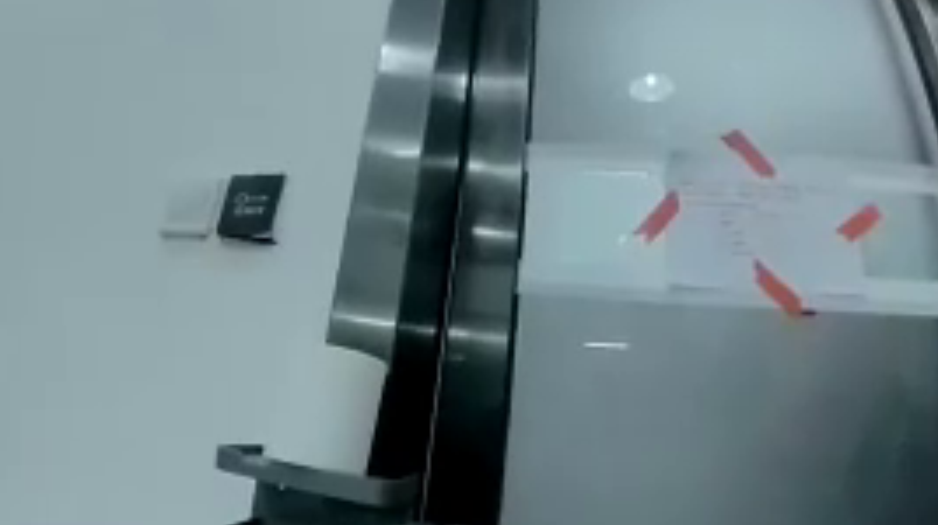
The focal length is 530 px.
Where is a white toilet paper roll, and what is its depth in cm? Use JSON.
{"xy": [323, 428], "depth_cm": 43.3}
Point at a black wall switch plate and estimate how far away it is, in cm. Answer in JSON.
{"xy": [253, 197], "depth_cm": 66.7}
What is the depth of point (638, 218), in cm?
74.7
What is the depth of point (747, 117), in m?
0.757
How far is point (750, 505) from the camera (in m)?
0.598
